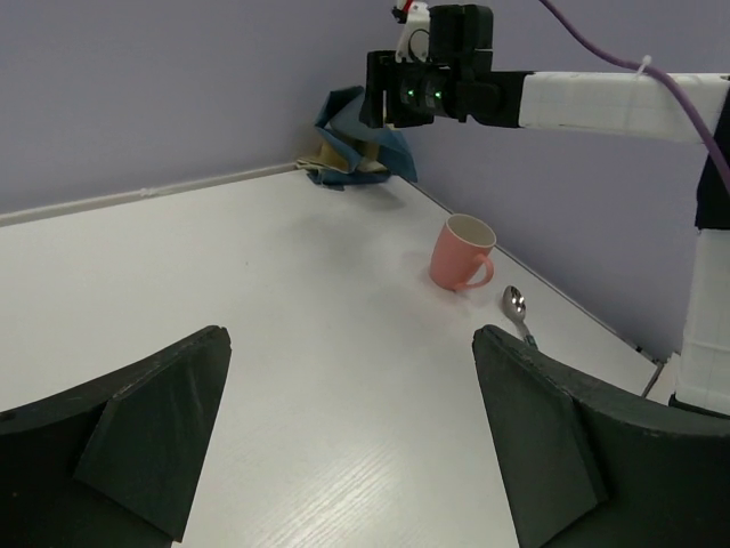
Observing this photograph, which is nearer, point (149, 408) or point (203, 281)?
point (149, 408)

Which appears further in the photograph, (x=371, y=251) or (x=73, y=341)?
(x=371, y=251)

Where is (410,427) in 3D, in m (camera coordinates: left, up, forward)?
(-0.048, -0.168, 0.509)

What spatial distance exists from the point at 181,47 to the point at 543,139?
606 mm

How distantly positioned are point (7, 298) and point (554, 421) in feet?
1.944

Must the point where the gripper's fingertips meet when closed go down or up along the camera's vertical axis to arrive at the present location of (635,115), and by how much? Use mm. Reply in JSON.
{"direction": "up", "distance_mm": 163}

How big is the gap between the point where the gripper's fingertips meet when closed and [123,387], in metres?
0.074

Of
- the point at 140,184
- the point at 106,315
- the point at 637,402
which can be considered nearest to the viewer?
the point at 637,402

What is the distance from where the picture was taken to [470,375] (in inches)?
23.42

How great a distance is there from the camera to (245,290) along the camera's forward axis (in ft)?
1.946

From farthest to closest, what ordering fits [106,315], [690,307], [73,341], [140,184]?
[140,184] > [106,315] > [73,341] > [690,307]

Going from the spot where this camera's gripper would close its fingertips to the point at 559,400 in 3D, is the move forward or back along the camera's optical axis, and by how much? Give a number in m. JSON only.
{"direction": "back", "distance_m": 0.066}

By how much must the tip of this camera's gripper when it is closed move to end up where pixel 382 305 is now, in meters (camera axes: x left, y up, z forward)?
(-0.027, -0.020, 0.497)

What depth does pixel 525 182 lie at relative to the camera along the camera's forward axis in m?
0.845

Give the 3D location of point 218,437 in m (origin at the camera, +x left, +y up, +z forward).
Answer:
(0.147, -0.155, 0.437)

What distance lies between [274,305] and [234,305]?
5.1 cm

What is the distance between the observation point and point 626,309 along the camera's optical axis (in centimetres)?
78.6

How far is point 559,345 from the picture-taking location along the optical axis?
2.285ft

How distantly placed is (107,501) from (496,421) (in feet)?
0.309

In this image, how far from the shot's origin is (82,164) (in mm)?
617

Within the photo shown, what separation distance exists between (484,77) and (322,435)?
1.409 ft

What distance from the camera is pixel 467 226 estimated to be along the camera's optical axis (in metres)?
0.701

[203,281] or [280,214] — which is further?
[280,214]

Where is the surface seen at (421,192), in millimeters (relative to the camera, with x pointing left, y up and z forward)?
(-112, 186, 945)

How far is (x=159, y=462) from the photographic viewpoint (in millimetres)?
100

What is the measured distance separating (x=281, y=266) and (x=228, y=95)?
0.295 meters

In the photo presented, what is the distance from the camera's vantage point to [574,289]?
0.842 meters
